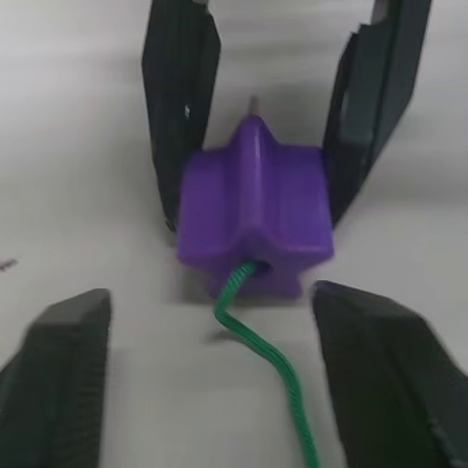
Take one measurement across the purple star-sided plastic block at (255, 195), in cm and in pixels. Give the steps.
Real size ≈ 3.8 cm
Edge pixels: (254, 291), (257, 115)
Size in the image = √((257 − 254)² + (291 − 115)²) = 176 px
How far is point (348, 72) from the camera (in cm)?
11.5
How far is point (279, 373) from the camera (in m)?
0.111
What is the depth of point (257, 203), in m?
0.103
